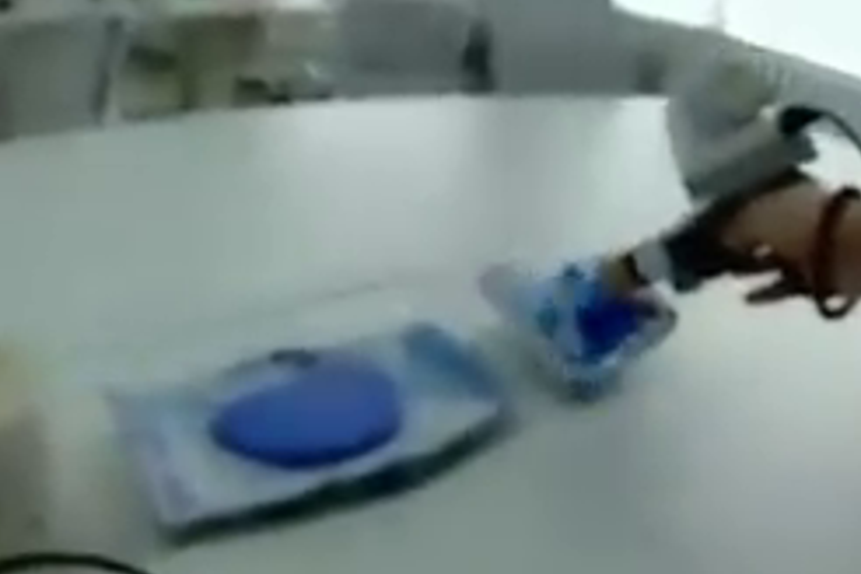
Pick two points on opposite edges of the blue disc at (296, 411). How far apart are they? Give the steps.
Physical size ≈ 9.6 cm
Edges: (218, 411), (400, 411)
Size in the image = 400 - 218 = 182 px
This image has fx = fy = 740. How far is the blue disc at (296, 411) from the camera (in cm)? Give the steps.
Distance from the camera = focal length × physical size / size in the image = 740 × 9.6 / 182 = 39.0 cm
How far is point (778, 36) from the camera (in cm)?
195.8
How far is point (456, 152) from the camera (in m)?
0.924
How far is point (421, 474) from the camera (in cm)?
36.6
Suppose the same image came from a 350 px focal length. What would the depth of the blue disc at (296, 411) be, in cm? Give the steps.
Distance from the camera = focal length × physical size / size in the image = 350 × 9.6 / 182 = 18.5 cm
